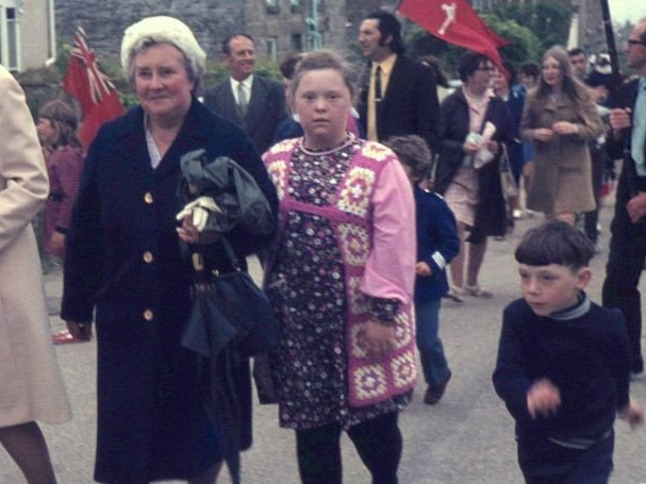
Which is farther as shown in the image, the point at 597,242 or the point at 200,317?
the point at 597,242

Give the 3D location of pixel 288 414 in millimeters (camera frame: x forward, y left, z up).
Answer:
(5059, 120, -609)

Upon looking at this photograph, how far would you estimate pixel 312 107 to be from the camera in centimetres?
508

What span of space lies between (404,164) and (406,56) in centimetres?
214

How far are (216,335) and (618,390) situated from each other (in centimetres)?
128

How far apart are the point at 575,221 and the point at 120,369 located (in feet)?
24.9

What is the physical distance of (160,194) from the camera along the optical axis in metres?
4.81

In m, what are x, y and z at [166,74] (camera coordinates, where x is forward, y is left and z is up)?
(4.79, 0.52, 0.56)

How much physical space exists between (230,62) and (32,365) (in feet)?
18.7

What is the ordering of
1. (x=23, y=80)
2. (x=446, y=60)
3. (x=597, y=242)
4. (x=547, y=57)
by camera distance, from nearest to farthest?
(x=547, y=57) < (x=597, y=242) < (x=23, y=80) < (x=446, y=60)

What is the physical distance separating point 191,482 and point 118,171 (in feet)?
3.73

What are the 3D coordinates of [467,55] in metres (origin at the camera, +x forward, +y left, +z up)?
(10.86, -1.09, 1.40)

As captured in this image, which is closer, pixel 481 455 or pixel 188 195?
pixel 188 195

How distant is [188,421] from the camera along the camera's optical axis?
488cm

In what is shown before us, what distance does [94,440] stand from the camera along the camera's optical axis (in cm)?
685

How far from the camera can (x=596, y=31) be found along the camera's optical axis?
200 ft

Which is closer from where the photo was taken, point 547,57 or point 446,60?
point 547,57

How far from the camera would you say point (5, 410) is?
4.79m

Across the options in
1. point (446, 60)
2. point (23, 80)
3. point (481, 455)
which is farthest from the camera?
point (446, 60)

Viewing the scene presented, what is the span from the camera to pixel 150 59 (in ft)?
15.7

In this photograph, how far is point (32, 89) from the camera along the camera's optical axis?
21.8m

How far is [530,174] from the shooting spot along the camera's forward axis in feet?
39.2

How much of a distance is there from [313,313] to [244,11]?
38.5 metres
